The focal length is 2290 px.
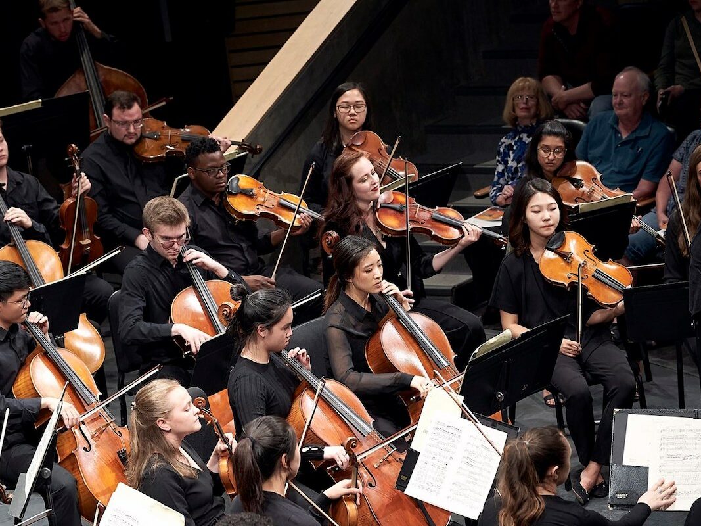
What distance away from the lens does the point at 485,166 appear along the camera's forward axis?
14.7 m

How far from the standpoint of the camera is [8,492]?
8.95 m

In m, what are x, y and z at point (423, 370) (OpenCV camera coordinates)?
(0.30, 0.44, 9.43)

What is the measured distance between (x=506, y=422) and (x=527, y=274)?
50.6 inches

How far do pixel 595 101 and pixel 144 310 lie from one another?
13.4 ft

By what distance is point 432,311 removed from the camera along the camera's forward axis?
1138 centimetres

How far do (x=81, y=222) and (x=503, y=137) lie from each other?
2.70 metres

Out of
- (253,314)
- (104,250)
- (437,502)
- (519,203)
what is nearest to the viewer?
(437,502)

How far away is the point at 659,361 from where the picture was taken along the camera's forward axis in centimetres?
1226

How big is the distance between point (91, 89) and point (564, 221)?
4285 millimetres

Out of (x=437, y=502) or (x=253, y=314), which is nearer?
(x=437, y=502)

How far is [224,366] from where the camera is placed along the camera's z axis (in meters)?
9.48

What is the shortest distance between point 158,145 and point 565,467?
6583mm

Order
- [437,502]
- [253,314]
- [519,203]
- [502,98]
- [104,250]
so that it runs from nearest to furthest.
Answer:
1. [437,502]
2. [253,314]
3. [519,203]
4. [104,250]
5. [502,98]

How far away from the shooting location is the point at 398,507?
8299 millimetres

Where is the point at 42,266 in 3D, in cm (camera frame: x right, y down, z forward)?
(-151, 2, 1124)

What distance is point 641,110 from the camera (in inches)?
516

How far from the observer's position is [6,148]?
12.3 m

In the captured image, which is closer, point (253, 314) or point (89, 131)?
point (253, 314)

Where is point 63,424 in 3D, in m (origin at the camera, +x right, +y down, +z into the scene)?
(-1.09, 0.61, 8.68)

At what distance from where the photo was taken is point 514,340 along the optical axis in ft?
27.6

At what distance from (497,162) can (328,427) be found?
16.6 ft
